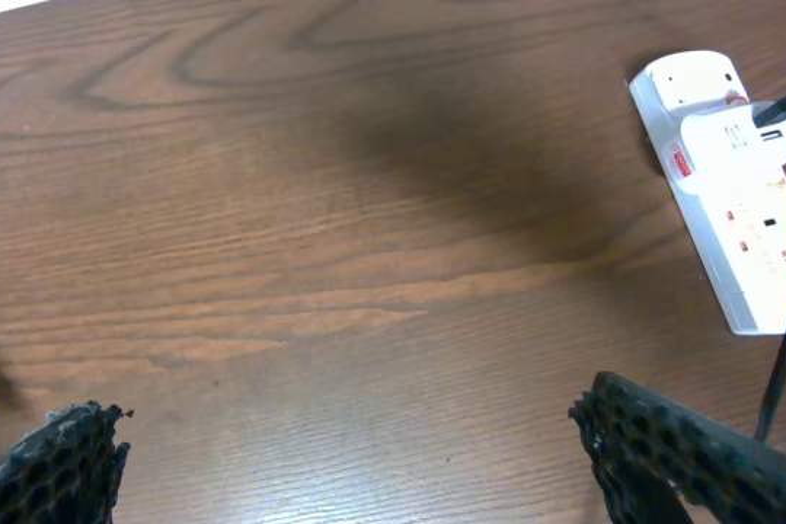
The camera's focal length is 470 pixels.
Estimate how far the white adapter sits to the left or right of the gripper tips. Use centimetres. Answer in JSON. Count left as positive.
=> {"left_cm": -24.9}
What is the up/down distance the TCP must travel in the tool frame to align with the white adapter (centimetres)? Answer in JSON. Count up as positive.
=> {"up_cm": 0.7}
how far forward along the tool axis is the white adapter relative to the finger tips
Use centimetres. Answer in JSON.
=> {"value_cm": 22.8}
